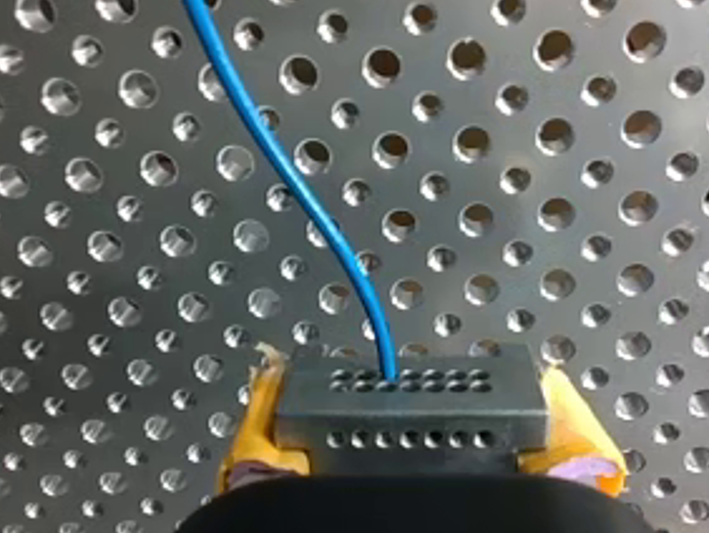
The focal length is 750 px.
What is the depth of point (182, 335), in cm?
21.7
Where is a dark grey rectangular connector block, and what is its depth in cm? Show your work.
Position in the image: (448, 421)
Opposite edges: (277, 413), (543, 407)
Size in pixels = sqrt((543 - 277)**2 + (413 - 407)**2) = 266 px
True size ~ 4.3 cm
Depth = focal length * true size / size in pixels = 750 * 4.3 / 266 = 12.1 cm
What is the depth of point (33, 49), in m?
0.183
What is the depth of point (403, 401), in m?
0.125
